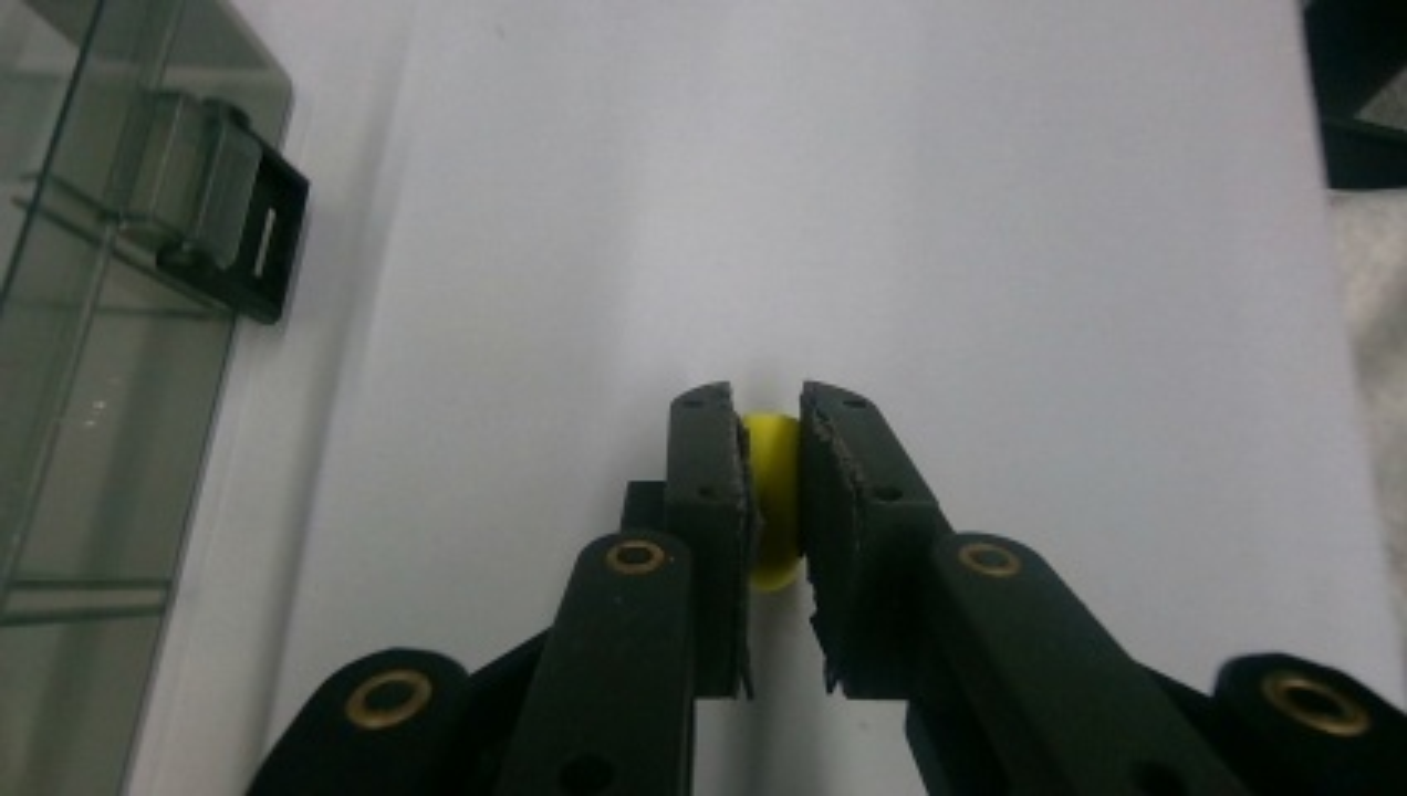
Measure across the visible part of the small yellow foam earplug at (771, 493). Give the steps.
True size ≈ 2.4 cm
Edge pixels: (771, 416), (771, 588)
Size in pixels = 588 - 416 = 172 px
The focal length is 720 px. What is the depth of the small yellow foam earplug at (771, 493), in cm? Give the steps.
Distance from the camera = focal length · true size / size in pixels = 720 · 2.4 / 172 = 10.0 cm
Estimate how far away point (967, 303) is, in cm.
13.0
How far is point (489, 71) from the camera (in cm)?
14.1
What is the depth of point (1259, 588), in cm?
11.9
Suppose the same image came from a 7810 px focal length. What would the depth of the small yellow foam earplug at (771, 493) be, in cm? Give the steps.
Distance from the camera = focal length · true size / size in pixels = 7810 · 2.4 / 172 = 109.0 cm
